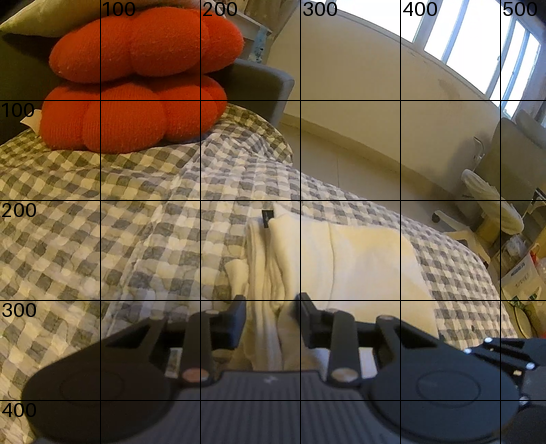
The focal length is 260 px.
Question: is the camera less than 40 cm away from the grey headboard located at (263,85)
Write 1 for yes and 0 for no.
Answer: 0

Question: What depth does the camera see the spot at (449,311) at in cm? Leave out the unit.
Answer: 27.2

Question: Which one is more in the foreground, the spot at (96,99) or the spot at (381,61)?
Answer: spot at (96,99)

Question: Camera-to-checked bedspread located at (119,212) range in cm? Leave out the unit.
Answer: 24.8

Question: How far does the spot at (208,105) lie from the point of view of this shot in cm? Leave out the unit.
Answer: 38.9

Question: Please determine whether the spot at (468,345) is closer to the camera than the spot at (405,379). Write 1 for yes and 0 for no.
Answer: 0

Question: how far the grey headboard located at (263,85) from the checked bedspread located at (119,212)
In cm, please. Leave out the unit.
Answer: 44.1

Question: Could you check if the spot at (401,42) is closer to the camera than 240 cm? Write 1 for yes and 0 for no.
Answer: 1

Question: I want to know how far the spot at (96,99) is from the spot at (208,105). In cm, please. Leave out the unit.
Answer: 19.4

